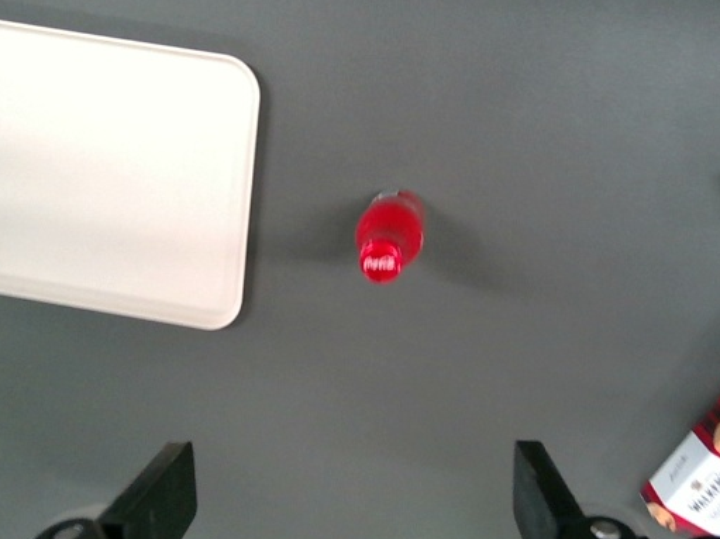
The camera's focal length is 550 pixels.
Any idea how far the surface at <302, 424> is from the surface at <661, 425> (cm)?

38.4 centimetres

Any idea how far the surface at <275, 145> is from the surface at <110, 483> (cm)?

44.0 centimetres

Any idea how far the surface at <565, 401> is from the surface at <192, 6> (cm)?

53.4 centimetres

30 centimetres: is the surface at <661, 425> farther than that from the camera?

yep

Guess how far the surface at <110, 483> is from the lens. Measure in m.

Its depth is about 0.642 metres.

